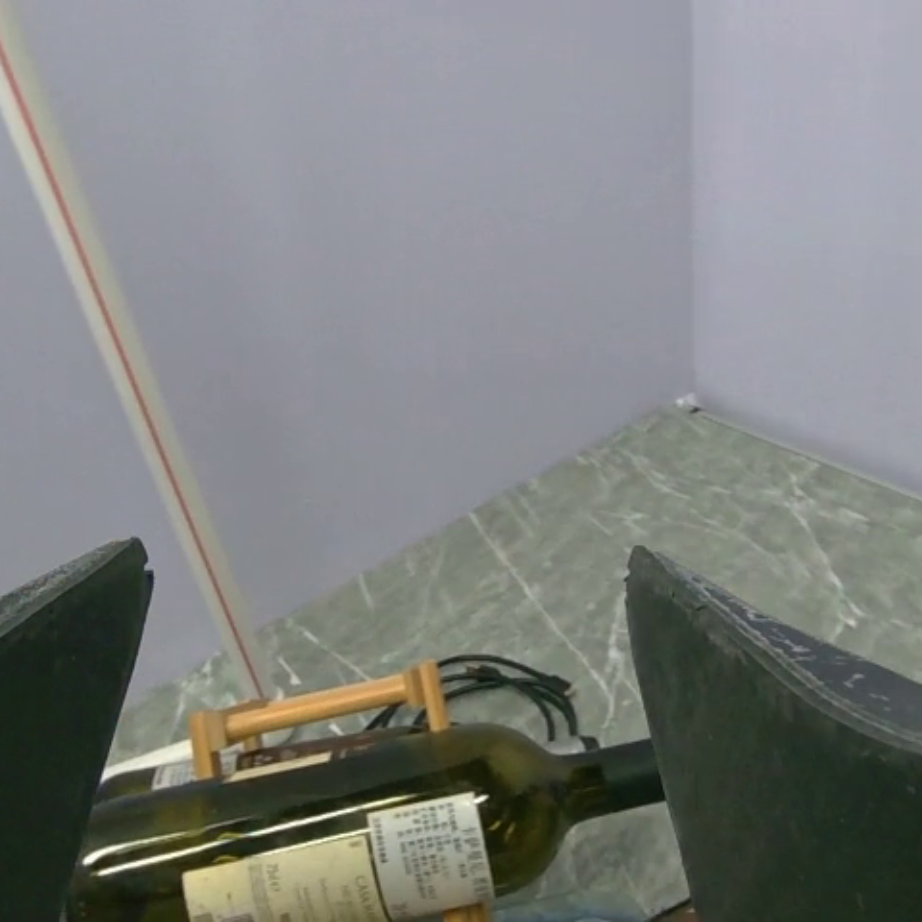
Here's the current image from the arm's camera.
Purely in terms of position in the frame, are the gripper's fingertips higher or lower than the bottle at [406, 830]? Higher.
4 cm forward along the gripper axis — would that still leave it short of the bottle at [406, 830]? No.
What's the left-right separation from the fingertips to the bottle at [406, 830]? 0.1 cm right.
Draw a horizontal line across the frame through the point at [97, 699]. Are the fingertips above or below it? Above.
